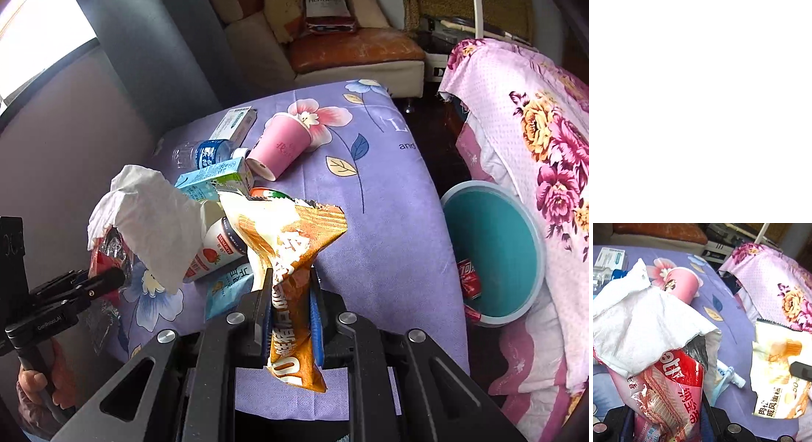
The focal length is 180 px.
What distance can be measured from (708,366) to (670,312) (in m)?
0.042

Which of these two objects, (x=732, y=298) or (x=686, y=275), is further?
(x=732, y=298)

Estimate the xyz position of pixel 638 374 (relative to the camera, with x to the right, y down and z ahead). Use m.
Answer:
(-0.035, 0.023, 0.093)

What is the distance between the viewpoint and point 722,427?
81 millimetres

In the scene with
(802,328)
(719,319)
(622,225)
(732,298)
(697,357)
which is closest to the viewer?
(697,357)

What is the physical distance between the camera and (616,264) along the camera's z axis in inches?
13.47

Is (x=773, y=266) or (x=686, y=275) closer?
(x=686, y=275)

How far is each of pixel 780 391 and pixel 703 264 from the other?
466mm

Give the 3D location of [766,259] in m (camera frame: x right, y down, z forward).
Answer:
(0.315, -0.342, 0.774)

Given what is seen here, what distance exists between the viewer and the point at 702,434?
0.306 feet

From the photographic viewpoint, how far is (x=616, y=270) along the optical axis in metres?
0.266

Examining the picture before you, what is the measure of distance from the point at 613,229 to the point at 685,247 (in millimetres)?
469

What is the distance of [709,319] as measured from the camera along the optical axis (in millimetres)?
388

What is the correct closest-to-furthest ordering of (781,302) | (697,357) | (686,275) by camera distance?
(697,357)
(686,275)
(781,302)

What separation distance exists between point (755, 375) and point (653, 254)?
0.422 metres

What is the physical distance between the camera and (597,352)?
90 mm

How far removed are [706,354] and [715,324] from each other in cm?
27.3

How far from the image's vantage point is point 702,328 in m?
0.114

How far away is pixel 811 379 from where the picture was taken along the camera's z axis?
189 mm

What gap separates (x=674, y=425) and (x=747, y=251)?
0.907 meters

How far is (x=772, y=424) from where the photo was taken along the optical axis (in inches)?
11.59

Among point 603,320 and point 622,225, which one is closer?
point 603,320

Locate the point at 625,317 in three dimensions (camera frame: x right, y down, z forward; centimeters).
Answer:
(-4.5, -0.9, 10.0)
